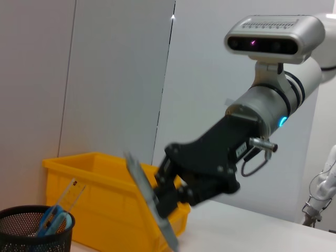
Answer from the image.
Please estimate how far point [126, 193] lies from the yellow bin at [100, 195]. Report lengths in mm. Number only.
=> 48
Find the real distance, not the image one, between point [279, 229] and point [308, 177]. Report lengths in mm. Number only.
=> 1740
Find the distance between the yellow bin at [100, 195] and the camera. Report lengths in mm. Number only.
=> 479
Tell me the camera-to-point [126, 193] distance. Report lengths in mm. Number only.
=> 457
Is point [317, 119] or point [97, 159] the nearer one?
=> point [97, 159]
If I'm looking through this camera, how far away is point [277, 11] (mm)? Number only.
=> 790
